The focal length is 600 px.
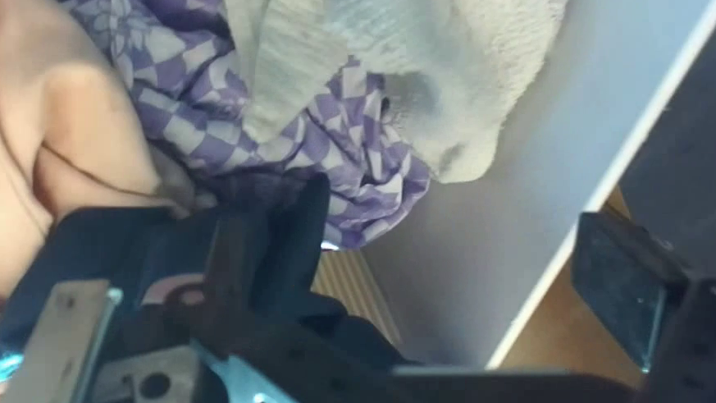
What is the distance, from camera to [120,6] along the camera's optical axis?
214 mm

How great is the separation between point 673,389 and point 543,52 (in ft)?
0.57

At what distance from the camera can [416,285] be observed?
342 mm

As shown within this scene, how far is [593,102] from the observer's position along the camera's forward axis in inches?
9.10

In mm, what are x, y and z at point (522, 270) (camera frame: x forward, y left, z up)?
(267, -70, -29)

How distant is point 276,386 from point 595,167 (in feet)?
0.59

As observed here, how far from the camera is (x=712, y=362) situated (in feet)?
0.32

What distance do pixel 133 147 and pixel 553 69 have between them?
167 mm

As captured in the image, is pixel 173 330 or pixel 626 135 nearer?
pixel 173 330

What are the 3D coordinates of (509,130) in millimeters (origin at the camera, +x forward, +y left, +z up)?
(272, -67, 31)

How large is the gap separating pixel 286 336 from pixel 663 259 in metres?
0.09

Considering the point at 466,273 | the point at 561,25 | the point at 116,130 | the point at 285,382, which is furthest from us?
the point at 466,273

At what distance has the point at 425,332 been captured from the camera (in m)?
0.33

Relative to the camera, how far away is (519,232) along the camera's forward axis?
10.53 inches

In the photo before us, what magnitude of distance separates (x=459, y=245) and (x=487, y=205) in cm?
2.9

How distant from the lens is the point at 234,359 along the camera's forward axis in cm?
9.5

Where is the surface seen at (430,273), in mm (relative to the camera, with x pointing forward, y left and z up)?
(330, -38, -39)

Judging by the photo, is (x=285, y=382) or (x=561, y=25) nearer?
(x=285, y=382)

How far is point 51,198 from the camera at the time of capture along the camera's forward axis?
0.656 ft

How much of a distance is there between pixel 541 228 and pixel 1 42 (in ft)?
0.70

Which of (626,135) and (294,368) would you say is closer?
(294,368)

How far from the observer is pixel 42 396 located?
0.09 metres

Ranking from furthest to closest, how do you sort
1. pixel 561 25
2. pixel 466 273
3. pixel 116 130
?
pixel 466 273 → pixel 561 25 → pixel 116 130
